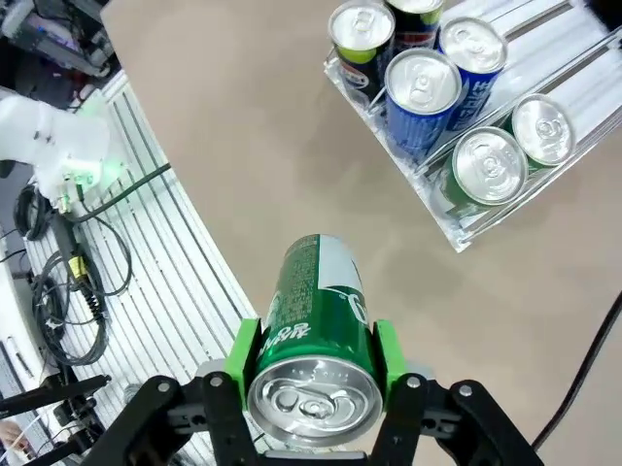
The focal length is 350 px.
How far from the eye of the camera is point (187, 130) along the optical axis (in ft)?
1.344

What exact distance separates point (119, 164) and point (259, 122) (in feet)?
1.210

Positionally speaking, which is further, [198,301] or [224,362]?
[198,301]

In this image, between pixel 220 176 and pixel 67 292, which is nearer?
pixel 220 176

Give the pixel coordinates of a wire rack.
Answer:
(186,291)

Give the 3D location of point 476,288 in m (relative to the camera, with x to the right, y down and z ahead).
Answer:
(0.172, 0.048, 0.330)

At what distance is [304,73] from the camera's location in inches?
14.78

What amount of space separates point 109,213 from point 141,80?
28.5 cm

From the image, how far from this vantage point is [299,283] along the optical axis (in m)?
0.151

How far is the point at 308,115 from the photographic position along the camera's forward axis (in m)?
0.374

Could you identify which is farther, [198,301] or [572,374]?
[198,301]

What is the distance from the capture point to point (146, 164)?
579 mm

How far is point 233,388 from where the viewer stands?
99mm

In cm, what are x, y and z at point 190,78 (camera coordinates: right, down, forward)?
(-15.9, -21.9, 41.1)

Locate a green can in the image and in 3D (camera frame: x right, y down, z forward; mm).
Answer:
(318, 291), at (3, 20, 141)

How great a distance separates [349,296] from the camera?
0.143 meters

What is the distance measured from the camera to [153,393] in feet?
0.305

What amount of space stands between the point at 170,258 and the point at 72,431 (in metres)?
0.514

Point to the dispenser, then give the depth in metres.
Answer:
[463,232], 0.323 metres

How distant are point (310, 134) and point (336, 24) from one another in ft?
0.472
